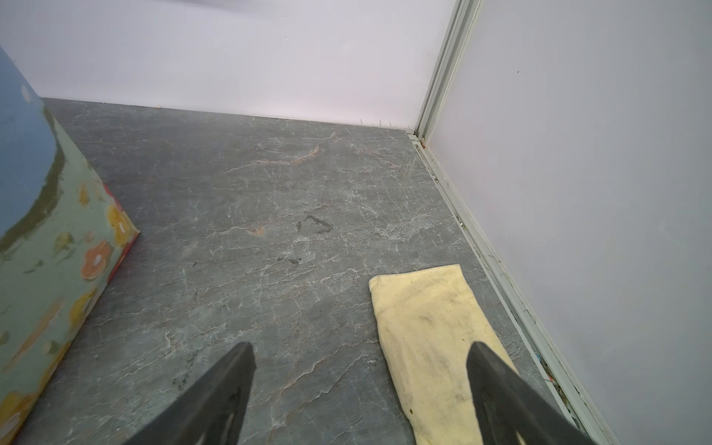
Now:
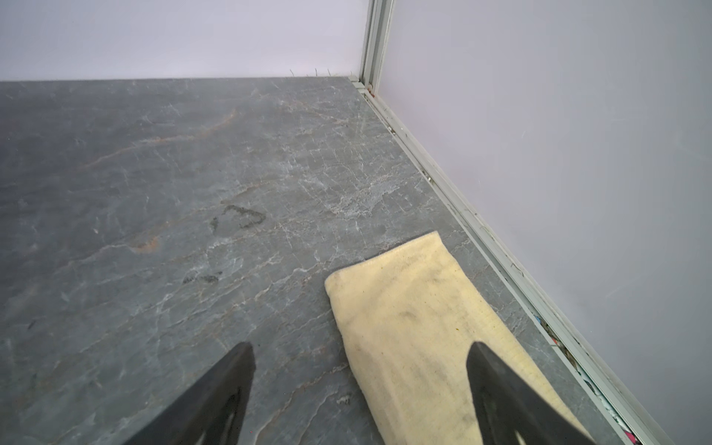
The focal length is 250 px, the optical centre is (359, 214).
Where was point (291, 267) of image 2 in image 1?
[346, 267]
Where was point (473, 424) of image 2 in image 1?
[463, 403]
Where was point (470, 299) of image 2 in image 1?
[478, 322]
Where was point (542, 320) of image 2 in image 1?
[542, 359]
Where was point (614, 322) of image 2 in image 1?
[610, 376]
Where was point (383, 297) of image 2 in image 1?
[410, 302]
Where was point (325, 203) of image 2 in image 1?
[375, 226]
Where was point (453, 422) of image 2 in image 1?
[448, 396]
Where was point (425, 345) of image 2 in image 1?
[436, 343]
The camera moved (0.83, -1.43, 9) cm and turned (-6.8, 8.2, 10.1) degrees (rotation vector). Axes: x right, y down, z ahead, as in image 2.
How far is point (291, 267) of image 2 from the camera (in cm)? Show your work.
Same point in image 1: (346, 267)
Lens distortion: small
Without the rotation = (346, 267) rotated by (6.8, -8.2, -10.1) degrees = (317, 242)
Shift in x = 317 - 291 = 26 px
Pixels from centre = 317 - 359 = -42 px
Depth = (focal length * move right - pixels from centre * move ahead) / shift = (250 * 0.83 - (-42) * 9) / 26 = (207.5 - (-378)) / 26 = 585.5 / 26 = 22.5 cm
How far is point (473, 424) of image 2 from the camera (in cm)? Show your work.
Same point in image 1: (463, 403)
Lens distortion: small, but non-square pixels can throw off triangulation
Depth by eye ≈ 16.5 cm
